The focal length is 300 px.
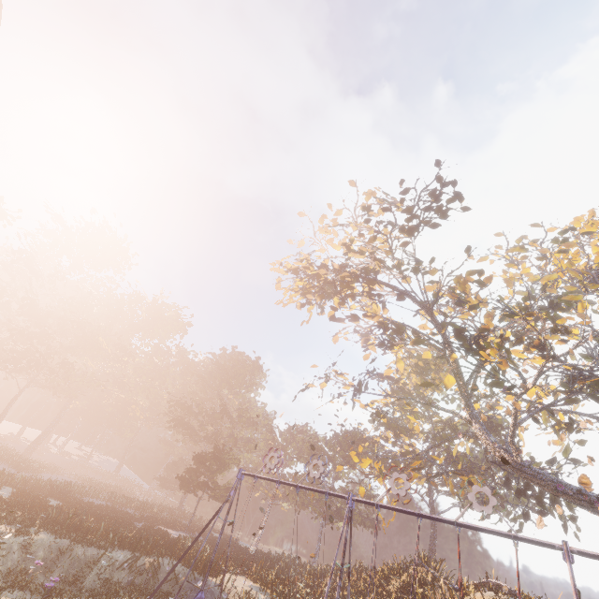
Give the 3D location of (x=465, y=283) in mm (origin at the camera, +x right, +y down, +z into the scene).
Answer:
(10288, -1014, 18547)

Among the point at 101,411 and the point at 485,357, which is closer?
the point at 485,357

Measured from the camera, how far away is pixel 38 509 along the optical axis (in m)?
19.3

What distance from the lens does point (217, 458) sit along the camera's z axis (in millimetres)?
35438

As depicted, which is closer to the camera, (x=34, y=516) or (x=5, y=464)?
(x=34, y=516)

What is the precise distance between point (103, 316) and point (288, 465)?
1850 inches

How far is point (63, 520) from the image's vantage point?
58.8 ft

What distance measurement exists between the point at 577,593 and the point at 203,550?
74.1ft

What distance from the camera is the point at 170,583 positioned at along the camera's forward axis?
16859 mm

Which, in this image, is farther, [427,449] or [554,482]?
[427,449]

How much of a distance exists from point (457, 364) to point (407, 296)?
647 centimetres

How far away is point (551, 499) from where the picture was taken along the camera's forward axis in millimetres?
19828

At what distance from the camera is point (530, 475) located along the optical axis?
54.9 ft

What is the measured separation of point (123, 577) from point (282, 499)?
130ft

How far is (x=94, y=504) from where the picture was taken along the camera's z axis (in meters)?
29.0

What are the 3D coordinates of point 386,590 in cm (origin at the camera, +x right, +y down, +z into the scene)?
(579, 1942, 2002)

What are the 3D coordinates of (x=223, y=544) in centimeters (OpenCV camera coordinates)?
(-752, 2412, 2952)

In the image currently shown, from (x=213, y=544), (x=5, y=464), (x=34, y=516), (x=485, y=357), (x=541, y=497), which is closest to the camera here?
(x=485, y=357)

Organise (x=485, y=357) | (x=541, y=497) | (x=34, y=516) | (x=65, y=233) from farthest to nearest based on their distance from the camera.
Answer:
(x=65, y=233) > (x=541, y=497) > (x=34, y=516) > (x=485, y=357)

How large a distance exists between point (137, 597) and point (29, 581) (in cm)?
490

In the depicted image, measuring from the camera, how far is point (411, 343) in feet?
60.5

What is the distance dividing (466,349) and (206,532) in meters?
37.5

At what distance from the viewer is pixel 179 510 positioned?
46625 millimetres
